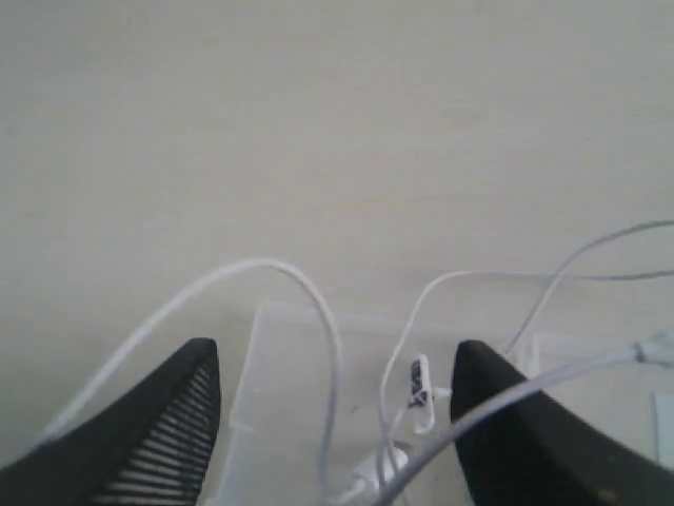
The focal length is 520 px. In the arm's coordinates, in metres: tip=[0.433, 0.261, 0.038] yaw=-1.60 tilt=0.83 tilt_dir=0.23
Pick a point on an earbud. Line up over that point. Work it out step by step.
Earbud: at (419, 392)
Spot straight below the gripper: (382, 407)
Error right in the image ≈ 0.013 m
Error up in the image ≈ 0.004 m
Image right, in the arm's axes = (cos(yaw), sin(yaw)) = (cos(-1.60), sin(-1.60)) = (-0.029, -1.000)
Image up, in the arm's axes = (-sin(yaw), cos(yaw)) = (1.000, -0.029)
Move = error right × image right + error up × image up = 0.013 × (-0.029, -1.000) + 0.004 × (1.000, -0.029) = (0.004, -0.013) m
New position = tip + move = (0.433, 0.261) + (0.004, -0.013) = (0.437, 0.248) m
Distance to move = √(0.004² + (-0.013)²) = 0.014 m
Lined up before the move (within 0.02 m)? 0.014 < 0.02, so yes
